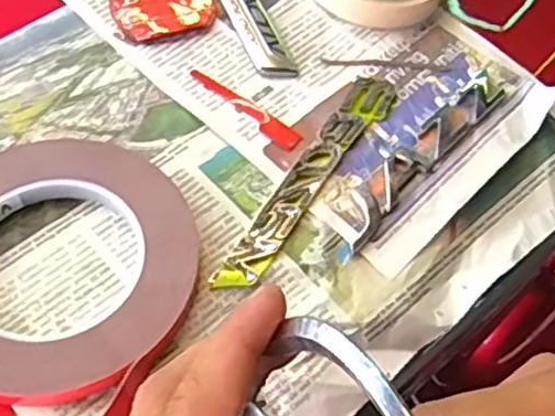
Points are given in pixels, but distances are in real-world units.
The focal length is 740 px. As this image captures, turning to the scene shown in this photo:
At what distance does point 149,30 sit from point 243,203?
126 mm

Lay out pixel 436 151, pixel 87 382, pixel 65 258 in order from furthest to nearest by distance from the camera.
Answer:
pixel 436 151 → pixel 65 258 → pixel 87 382

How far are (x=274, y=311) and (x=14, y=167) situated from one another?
191 millimetres

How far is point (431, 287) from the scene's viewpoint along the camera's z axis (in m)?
0.35

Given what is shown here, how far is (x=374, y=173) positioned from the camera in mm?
373

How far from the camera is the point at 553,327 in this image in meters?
0.93

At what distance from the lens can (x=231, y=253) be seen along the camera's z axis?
0.34m

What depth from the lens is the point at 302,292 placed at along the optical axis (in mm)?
339

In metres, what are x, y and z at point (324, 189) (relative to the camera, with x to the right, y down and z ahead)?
(0.024, -0.009, 0.367)

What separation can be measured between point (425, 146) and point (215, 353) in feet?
0.69

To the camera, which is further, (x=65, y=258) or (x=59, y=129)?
(x=59, y=129)

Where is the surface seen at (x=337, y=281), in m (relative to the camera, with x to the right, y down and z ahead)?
(0.028, 0.034, 0.342)

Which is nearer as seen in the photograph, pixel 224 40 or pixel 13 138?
pixel 13 138

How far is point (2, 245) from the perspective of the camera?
1.128 feet

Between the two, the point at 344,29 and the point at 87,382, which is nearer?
the point at 87,382

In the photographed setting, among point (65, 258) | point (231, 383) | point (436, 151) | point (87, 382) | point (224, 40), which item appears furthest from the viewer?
point (224, 40)

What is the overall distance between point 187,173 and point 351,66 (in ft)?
0.39

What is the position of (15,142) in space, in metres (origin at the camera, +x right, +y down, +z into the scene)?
(-0.132, -0.033, 0.378)

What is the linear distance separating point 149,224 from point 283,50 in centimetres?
13.8

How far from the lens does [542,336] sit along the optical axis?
0.92m

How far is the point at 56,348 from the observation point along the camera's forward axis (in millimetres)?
307

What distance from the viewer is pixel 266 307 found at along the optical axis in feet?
0.72

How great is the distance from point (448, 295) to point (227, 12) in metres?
0.20
